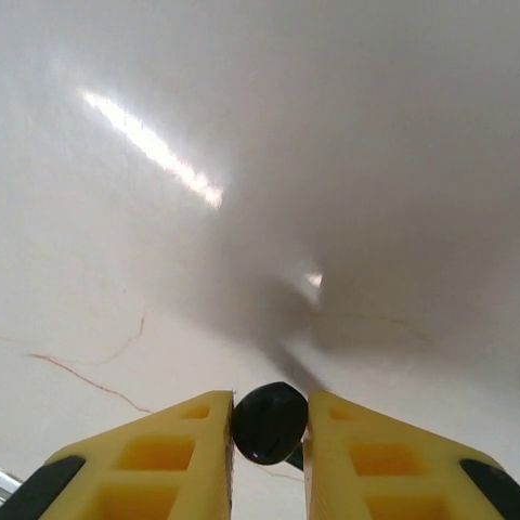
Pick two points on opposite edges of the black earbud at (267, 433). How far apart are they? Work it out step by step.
Actual size: about 1.6 cm
Edge pixels: (265, 463), (273, 383)
Size in the image = sqrt((273 - 265)^2 + (463 - 383)^2) = 80 px
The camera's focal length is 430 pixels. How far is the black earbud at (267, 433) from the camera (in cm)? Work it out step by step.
Distance from the camera = focal length * actual size / size in the image = 430 * 1.6 / 80 = 8.6 cm
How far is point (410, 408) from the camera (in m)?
0.11
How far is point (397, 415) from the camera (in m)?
0.11
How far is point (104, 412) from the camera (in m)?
0.13
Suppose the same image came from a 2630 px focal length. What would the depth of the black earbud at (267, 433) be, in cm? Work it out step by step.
Distance from the camera = focal length * actual size / size in the image = 2630 * 1.6 / 80 = 52.6 cm
